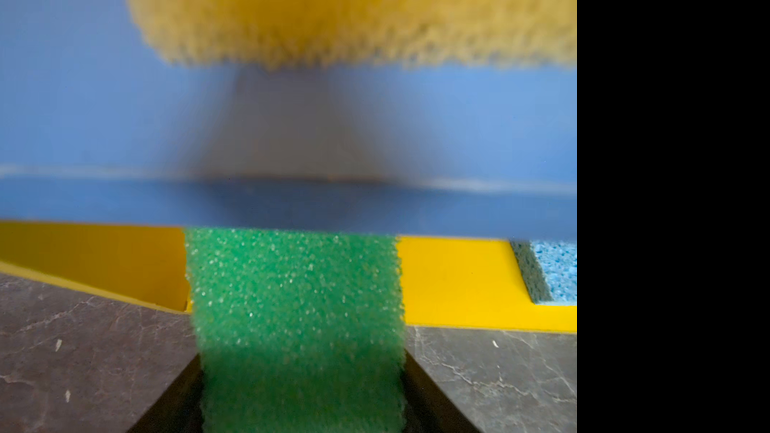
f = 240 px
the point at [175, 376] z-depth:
14.5 cm
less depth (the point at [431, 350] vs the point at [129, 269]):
the point at [129, 269]
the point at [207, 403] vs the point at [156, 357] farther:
the point at [156, 357]
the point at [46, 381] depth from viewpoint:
15.0 cm
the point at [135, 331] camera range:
15.7 cm
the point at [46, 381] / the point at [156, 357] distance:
6.3 cm
